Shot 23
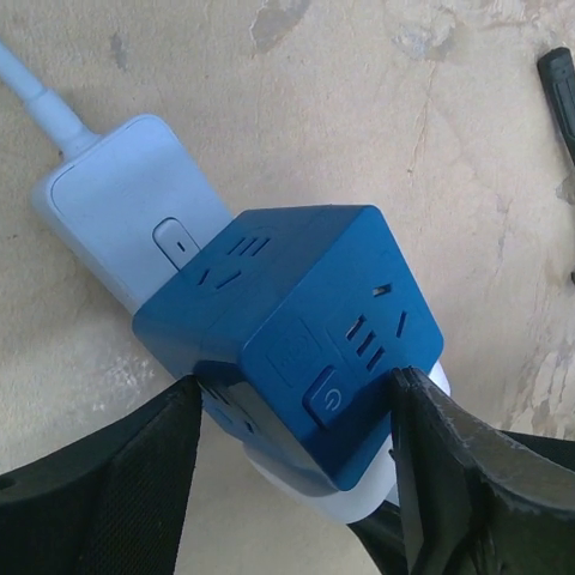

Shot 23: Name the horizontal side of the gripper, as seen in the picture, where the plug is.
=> Left.
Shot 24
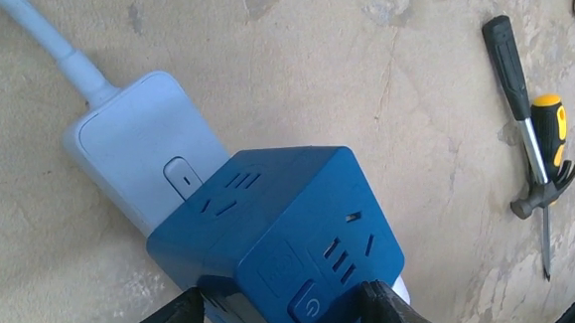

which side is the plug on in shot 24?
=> Left.
